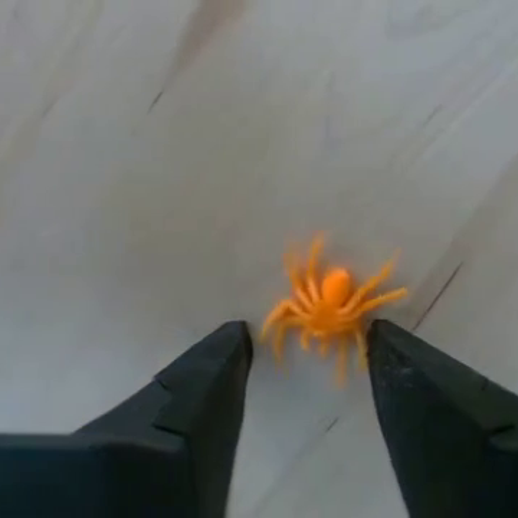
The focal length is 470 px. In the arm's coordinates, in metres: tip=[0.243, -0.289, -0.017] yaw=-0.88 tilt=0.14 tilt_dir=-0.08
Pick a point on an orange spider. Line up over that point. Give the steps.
Orange spider: at (325, 310)
Where the gripper would land: (312, 344)
Offset right in the image ≈ 0.001 m
Offset up in the image ≈ 0.012 m
Image right, in the arm's axes = (cos(yaw), sin(yaw)) = (cos(-0.88), sin(-0.88)) = (0.637, -0.771)
Image up, in the arm's axes = (-sin(yaw), cos(yaw)) = (0.771, 0.637)
Move = offset right · image right + offset up · image up = 0.001 · (0.637, -0.771) + 0.012 · (0.771, 0.637) = (0.010, 0.007) m
New position = tip + move = (0.243, -0.289) + (0.010, 0.007) = (0.253, -0.282) m
Distance to move = √(0.010² + 0.007²) = 0.012 m
Already lined up (within 0.02 m)? 0.012 < 0.02, so yes
